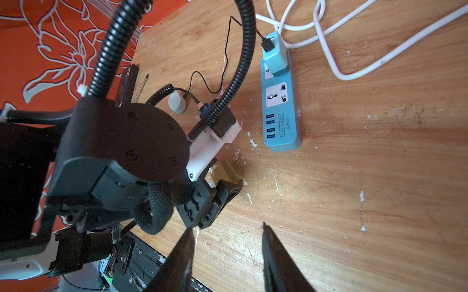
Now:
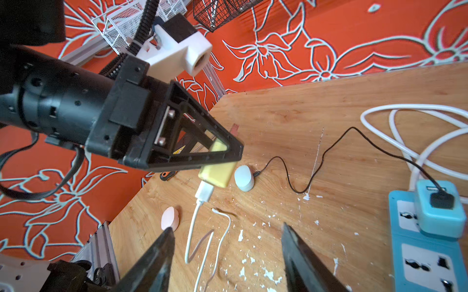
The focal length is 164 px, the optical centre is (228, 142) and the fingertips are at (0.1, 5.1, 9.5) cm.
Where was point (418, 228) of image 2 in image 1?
[273, 74]
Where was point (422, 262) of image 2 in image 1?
[274, 93]
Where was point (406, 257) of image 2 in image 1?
[267, 95]
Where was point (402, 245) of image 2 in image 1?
[266, 89]
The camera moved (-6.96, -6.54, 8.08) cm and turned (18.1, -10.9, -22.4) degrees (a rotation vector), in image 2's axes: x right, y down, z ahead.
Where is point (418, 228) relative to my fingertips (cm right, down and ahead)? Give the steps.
In image 1: (273, 74)
Lens distortion: small
Corrected for the turn = (273, 74) rotated by (-18.1, 10.9, 22.4) degrees = (318, 153)
Disparity in x = 318 - 418 = -100 px
Pixels from centre = 318 - 228 = 90 px
Depth = (focal length * move right - pixels from centre * move ahead) / disparity = (164 * (-6.96) - 90 * 8.08) / (-100) = (-1141.44 - 727.2) / (-100) = -1868.64 / (-100) = 18.7 cm
Right of the camera ≈ 21.7 cm
Down from the camera ≈ 9.2 cm
From the fingertips = (right, down, depth) - fingertips = (21.7, 9.2, 18.7) - (0.1, 5.1, 9.5) = (21.6, 4.1, 9.2) cm
Between the fingers? no
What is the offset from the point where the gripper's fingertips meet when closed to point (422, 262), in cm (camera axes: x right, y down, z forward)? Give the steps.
In image 1: (274, 93)
Lens distortion: small
Corrected for the turn = (274, 93) rotated by (-18.1, 10.9, 22.4) degrees = (314, 172)
Disparity in x = 314 - 422 = -108 px
Pixels from centre = 314 - 228 = 86 px
Depth = (focal length * move right - pixels from centre * move ahead) / disparity = (164 * (-6.96) - 86 * 8.08) / (-108) = (-1141.44 - 694.88) / (-108) = -1836.32 / (-108) = 17.0 cm
Right of the camera ≈ 20.0 cm
Down from the camera ≈ 11.6 cm
From the fingertips = (right, down, depth) - fingertips = (20.0, 11.6, 17.0) - (0.1, 5.1, 9.5) = (19.9, 6.5, 7.5) cm
Between the fingers? no
